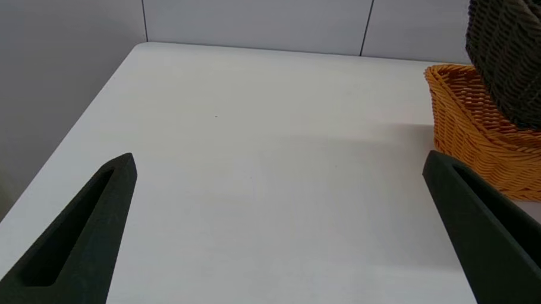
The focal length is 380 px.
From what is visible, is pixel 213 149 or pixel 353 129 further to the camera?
pixel 353 129

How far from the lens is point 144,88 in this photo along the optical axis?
57.9 centimetres

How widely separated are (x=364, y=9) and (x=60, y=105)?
0.644 m

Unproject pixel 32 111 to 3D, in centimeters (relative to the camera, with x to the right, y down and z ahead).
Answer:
(-51.6, -8.8, 81.8)

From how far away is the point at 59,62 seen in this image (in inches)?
29.64

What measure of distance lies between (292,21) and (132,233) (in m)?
0.518

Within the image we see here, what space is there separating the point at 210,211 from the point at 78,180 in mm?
147

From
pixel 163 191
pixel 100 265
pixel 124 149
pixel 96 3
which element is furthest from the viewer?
pixel 96 3

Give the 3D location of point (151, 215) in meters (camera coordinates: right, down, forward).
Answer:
(-0.118, 0.063, 0.371)

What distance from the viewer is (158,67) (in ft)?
2.107

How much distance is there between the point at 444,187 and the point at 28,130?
0.952 m

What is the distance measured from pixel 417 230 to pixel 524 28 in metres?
0.203

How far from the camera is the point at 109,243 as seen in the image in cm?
9.2

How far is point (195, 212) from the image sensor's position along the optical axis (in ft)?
1.255

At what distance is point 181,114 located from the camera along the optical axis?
0.530 metres

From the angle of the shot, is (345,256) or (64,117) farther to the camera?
(64,117)

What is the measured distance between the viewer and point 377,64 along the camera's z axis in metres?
0.747

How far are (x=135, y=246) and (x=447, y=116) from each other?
35.8 cm

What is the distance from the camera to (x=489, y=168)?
386 millimetres

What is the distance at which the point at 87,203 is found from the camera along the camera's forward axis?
9.2 cm

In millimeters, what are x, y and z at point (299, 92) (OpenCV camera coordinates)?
(45, -93, 621)

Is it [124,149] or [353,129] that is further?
[353,129]

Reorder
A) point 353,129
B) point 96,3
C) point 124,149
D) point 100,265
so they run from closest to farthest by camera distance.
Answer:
point 100,265
point 124,149
point 353,129
point 96,3
